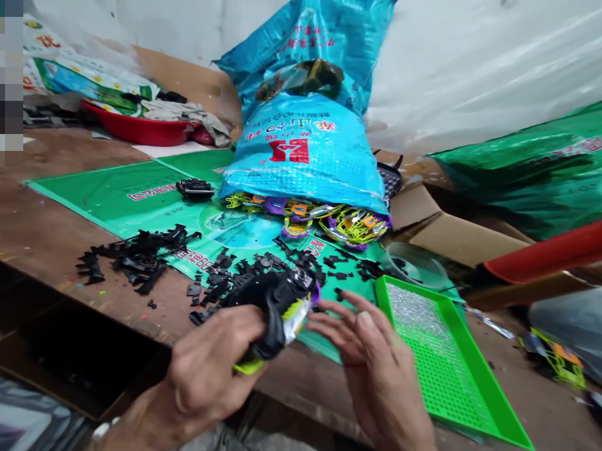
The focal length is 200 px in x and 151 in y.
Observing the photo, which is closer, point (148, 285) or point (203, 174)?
point (148, 285)

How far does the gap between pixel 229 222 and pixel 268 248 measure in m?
0.13

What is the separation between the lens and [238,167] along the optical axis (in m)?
0.48

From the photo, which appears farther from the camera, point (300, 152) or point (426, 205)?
point (426, 205)

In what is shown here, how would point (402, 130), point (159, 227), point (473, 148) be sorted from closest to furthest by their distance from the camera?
1. point (159, 227)
2. point (473, 148)
3. point (402, 130)

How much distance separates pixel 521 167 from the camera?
1.767 feet

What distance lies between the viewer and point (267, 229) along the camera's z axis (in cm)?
48.2

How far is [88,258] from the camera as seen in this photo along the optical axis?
0.25 meters

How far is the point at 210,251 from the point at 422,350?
424 mm

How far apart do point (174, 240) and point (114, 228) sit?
5.08 inches

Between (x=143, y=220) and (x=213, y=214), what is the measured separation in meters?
0.15

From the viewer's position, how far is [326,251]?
0.50m

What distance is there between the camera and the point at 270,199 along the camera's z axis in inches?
18.42

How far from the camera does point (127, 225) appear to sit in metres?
0.33

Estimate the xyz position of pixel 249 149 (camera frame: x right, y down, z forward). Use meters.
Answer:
(-0.150, -0.288, 0.542)

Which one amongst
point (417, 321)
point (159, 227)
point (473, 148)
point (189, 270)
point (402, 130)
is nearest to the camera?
point (189, 270)

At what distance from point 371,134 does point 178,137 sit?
69.9 cm

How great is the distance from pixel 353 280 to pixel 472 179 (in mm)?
487

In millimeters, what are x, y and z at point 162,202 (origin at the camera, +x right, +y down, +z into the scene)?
(-336, -74, 418)

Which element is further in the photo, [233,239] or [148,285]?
[233,239]

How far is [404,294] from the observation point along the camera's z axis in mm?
461

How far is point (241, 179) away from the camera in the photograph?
44.7 centimetres

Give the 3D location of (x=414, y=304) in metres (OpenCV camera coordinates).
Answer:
(0.222, 0.211, 0.448)
